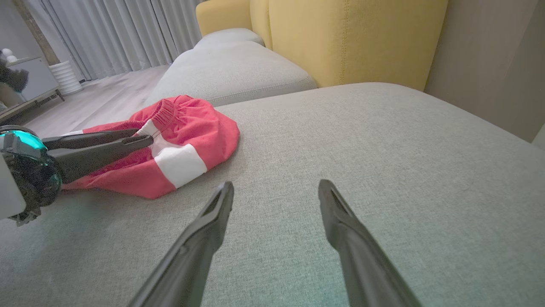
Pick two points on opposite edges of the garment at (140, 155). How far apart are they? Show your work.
Physical size ≈ 16.2 cm
Edge pixels: (90, 174), (233, 121)
Size in pixels = √((233 - 90)² + (174 - 121)²) = 153 px
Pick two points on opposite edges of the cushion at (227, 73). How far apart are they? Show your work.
Physical size ≈ 49.1 cm
Edge pixels: (157, 84), (292, 63)
Size in pixels = √((292 - 157)² + (84 - 63)²) = 137 px
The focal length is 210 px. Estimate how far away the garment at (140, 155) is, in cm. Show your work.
Distance = focal length · physical size / size in pixels = 210 · 16.2 / 153 = 22.2 cm
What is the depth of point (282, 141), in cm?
27.2
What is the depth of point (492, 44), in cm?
45.3
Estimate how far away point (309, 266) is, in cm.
15.2
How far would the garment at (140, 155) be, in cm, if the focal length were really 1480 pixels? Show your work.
Distance = focal length · physical size / size in pixels = 1480 · 16.2 / 153 = 156.7 cm
